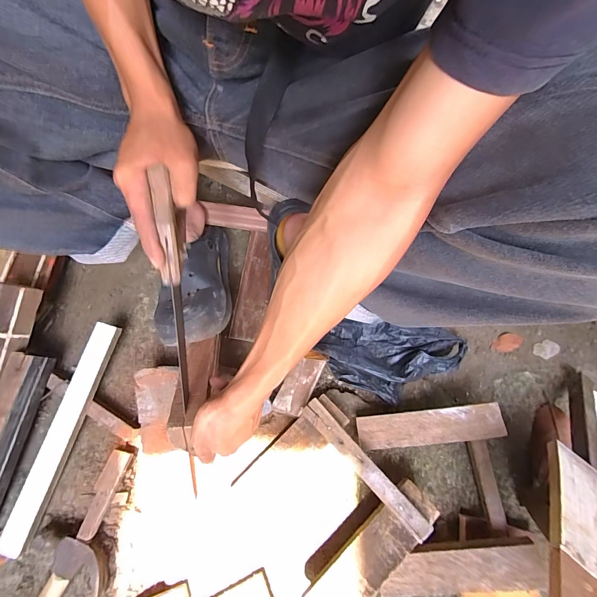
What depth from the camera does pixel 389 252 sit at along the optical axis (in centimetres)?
24.2

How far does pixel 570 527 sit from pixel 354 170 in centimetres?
43.4

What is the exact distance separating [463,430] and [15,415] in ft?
2.25

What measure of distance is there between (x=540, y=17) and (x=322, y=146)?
18.7 centimetres

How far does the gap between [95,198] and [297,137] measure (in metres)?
0.28

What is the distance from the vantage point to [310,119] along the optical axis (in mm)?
296

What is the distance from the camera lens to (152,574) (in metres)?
0.50

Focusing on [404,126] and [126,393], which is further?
[126,393]

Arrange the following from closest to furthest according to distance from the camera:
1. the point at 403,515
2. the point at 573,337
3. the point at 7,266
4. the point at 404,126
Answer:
the point at 404,126 < the point at 403,515 < the point at 7,266 < the point at 573,337

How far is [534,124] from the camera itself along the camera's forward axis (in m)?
0.18

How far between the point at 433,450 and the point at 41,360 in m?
0.67

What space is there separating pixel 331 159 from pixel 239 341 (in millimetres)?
404

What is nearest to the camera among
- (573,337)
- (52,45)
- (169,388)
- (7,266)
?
(52,45)

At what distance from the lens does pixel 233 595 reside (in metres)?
0.49

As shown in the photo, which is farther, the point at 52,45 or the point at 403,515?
the point at 403,515

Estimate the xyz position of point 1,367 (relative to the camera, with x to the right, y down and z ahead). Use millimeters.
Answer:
(-461, 107, 514)

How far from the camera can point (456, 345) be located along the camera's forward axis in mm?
612

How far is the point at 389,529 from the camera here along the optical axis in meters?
0.47

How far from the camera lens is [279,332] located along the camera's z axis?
0.965 feet

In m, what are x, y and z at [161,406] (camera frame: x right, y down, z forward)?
(-0.209, 0.166, 0.508)

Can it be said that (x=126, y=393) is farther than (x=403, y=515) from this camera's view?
Yes

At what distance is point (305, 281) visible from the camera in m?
0.27

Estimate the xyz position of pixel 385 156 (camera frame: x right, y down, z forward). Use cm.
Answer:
(5.4, -8.8, 20.5)
